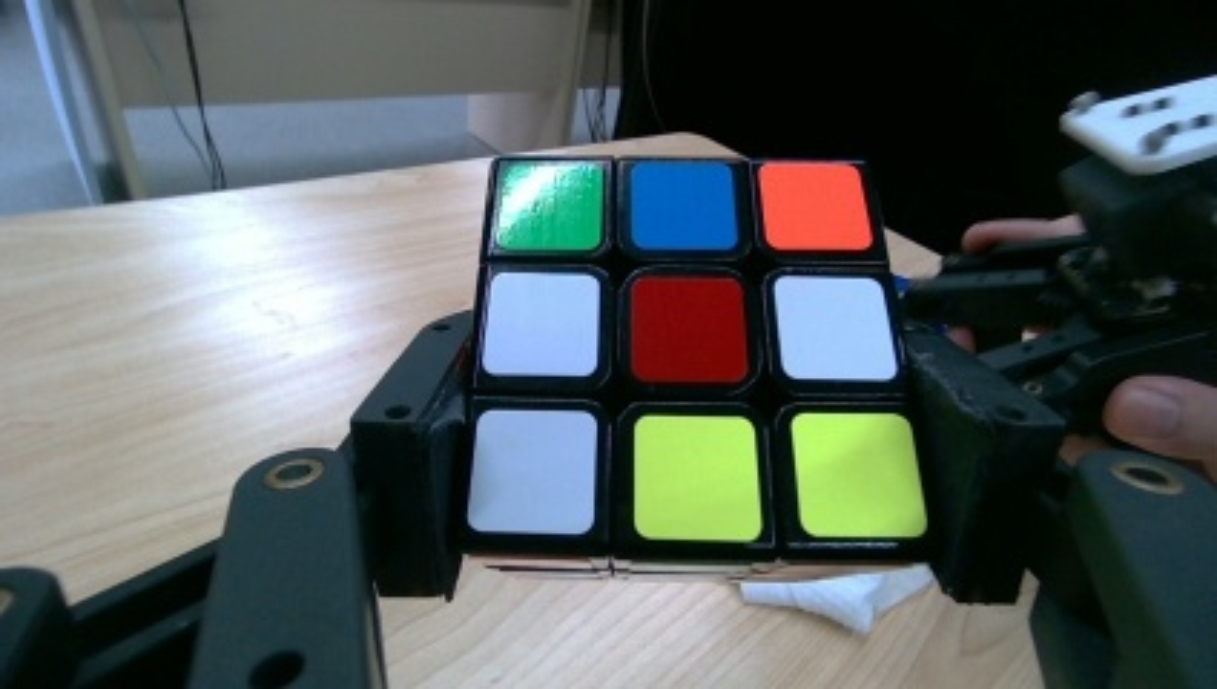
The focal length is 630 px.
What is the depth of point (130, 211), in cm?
37.5
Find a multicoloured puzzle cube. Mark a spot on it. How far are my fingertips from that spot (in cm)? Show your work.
Where the fingertips would meet: pixel (663, 355), depth: about 11.2 cm
Multicoloured puzzle cube: pixel (684, 351), depth: about 8.4 cm
Ahead = object depth - fingertip depth = 8.4 - 11.2 = -2.8 cm
Right of the fingertips: about 0.0 cm
Down from the fingertips: about -0.1 cm
Straight-line distance = sqrt(ahead^2 + right^2 + down^2) = sqrt((-2.8)^2 + 0.0^2 + (-0.1)^2) = 2.8 cm
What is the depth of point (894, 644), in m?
0.232
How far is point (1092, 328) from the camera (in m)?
0.199
